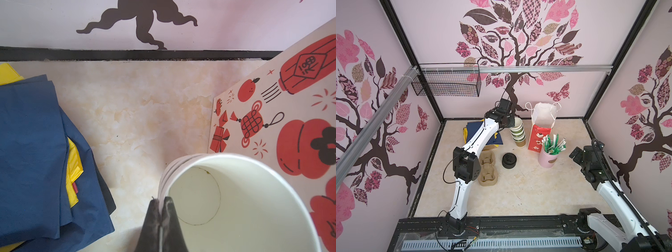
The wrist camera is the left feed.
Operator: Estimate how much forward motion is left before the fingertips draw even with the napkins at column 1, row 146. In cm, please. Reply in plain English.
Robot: Looking down the gripper's axis, the fingertips are behind the napkins at column 1, row 146 by 11.7 cm.
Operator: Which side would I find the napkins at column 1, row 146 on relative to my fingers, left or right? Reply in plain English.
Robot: With the gripper as reference, the napkins at column 1, row 146 sits to the left.
